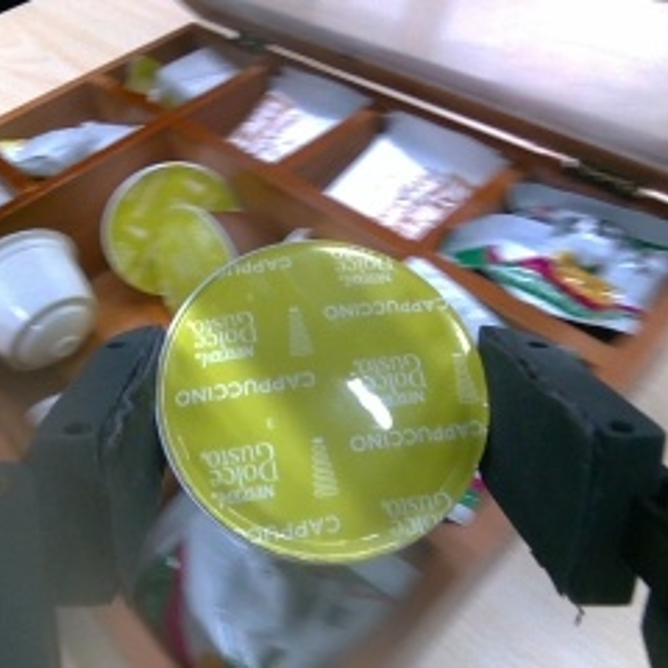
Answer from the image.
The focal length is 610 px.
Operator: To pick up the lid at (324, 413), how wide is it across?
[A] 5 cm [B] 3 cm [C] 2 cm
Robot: A
